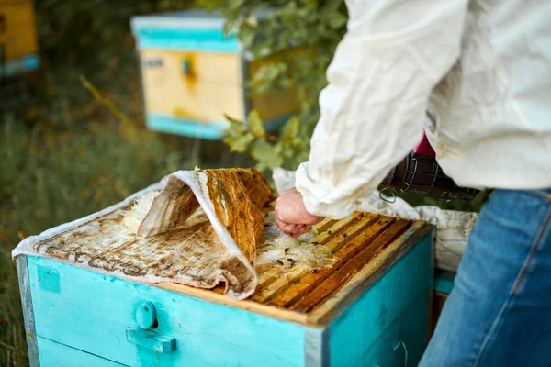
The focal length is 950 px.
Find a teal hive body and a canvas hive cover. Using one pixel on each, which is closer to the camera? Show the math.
Teal hive body: pixel (223, 322), depth ≈ 143.7 cm
Canvas hive cover: pixel (174, 233), depth ≈ 162.0 cm
Comparison: 143.7 < 162.0
Answer: teal hive body
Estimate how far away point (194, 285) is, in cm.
145.5
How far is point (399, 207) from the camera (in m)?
1.757
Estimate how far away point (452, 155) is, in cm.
142.6
